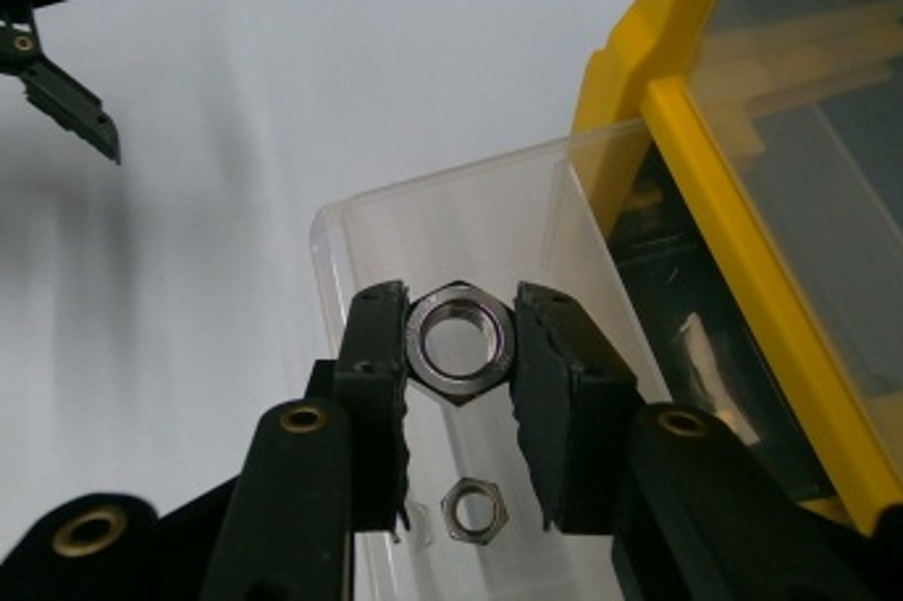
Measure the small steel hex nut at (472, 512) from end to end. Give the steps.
Actual size ≈ 2.2 cm
Edges: (451, 535), (497, 488)
Size in the image = √((497 − 451)² + (535 − 488)²) = 66 px
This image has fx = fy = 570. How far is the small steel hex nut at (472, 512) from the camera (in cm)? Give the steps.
Depth = focal length × actual size / size in the image = 570 × 2.2 / 66 = 19.0 cm
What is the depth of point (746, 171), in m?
0.137
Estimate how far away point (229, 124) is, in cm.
32.3
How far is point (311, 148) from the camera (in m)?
0.310
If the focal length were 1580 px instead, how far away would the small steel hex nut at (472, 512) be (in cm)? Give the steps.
Depth = focal length × actual size / size in the image = 1580 × 2.2 / 66 = 52.7 cm
